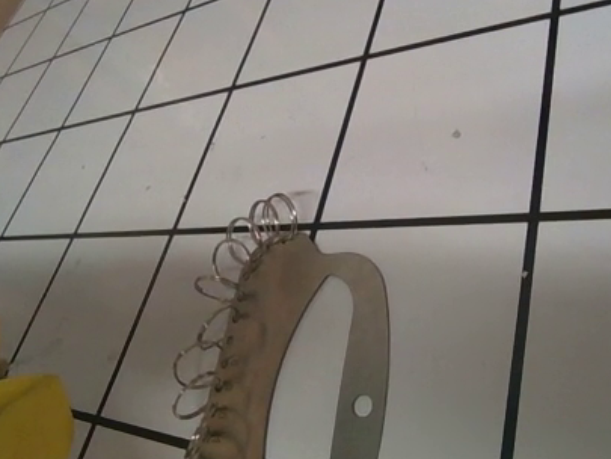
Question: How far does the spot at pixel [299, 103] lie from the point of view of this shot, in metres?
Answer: 0.323 m

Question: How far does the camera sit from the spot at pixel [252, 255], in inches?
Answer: 11.2 in

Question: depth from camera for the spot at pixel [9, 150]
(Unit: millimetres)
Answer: 538 mm

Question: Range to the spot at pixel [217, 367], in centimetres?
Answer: 26.5 cm

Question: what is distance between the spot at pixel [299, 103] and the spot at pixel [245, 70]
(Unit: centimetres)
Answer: 6.9 cm

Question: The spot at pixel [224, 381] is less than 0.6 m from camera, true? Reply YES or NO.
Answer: YES

